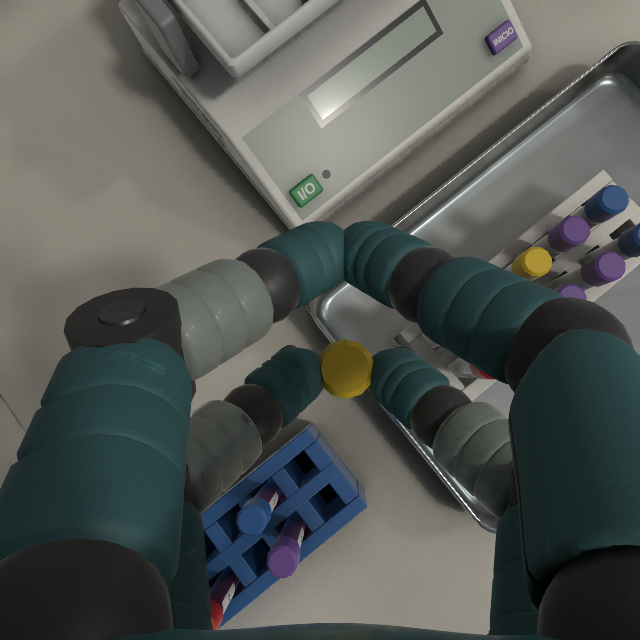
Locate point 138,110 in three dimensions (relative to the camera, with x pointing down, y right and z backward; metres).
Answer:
(-0.169, -0.146, -0.394)

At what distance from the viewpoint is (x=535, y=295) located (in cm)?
8.0

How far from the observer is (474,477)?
0.103 m

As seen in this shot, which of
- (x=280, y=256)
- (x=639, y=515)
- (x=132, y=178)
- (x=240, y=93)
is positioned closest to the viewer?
(x=639, y=515)

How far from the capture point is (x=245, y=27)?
0.937ft

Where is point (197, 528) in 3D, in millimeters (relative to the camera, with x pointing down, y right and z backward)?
(40, -23, -93)

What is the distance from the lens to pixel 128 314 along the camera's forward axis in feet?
0.253

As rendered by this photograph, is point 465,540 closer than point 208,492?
No

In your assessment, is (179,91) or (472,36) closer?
(472,36)

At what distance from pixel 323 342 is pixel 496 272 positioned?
0.278 metres

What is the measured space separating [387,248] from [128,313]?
0.052 metres

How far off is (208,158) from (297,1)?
13.8cm

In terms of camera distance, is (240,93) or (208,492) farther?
(240,93)

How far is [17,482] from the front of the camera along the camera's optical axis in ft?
0.170

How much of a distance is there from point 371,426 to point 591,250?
18.8 cm

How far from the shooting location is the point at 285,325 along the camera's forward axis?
366 mm

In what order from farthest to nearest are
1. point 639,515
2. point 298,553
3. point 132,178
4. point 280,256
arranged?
point 132,178
point 298,553
point 280,256
point 639,515

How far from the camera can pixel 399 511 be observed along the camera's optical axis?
13.58 inches

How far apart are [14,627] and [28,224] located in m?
0.416

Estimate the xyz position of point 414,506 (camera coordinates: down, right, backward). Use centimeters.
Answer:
(13.1, 6.7, -34.5)

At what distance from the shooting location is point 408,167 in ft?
1.233

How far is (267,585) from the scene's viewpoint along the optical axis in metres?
0.296

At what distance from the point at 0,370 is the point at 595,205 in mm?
418
